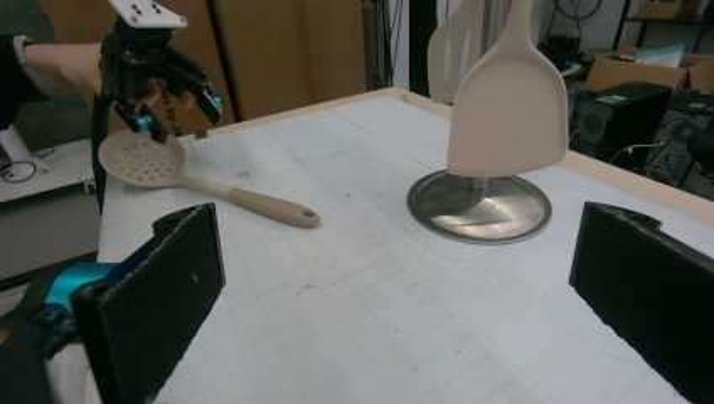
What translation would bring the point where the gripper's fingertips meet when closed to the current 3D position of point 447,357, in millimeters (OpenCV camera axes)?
(51, 98, 130)

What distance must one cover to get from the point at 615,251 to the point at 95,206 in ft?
7.124

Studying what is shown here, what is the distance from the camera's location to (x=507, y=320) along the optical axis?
0.264 meters

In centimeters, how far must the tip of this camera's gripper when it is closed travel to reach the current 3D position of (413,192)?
30.8

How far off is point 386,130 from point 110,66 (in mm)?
372

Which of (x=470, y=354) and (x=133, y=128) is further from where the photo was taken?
(x=133, y=128)

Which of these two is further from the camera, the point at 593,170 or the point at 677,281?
the point at 593,170

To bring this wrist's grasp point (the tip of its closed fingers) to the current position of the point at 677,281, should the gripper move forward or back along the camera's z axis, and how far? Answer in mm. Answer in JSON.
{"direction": "back", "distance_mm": 49}

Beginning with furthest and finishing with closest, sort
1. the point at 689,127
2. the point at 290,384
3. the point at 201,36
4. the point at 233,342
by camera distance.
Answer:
the point at 201,36 → the point at 689,127 → the point at 233,342 → the point at 290,384

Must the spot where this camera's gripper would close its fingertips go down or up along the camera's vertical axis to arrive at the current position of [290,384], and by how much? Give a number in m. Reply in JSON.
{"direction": "down", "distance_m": 0.112}

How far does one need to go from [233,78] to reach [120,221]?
1597mm

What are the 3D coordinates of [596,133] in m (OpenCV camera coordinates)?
(0.976, -0.274, 1.480)

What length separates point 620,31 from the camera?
2.639 m

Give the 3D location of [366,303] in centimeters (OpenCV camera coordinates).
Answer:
(0.7, 8.0, 28.6)

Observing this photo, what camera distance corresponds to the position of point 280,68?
1876mm

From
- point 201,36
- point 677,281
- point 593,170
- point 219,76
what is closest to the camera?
point 677,281

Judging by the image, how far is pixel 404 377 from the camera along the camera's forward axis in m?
0.233

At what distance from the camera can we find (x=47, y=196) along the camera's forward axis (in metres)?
1.894

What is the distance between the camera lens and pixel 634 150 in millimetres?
1455

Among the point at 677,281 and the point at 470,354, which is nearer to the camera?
the point at 677,281

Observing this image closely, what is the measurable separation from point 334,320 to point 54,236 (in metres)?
1.858

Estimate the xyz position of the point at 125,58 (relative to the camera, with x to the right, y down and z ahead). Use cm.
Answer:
(-24.9, -15.4, 39.0)

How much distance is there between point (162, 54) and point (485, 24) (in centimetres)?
34.9

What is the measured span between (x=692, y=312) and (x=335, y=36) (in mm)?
2094

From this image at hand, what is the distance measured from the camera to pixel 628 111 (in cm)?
143.8

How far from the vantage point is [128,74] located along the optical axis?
391mm

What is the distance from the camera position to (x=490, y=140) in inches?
11.71
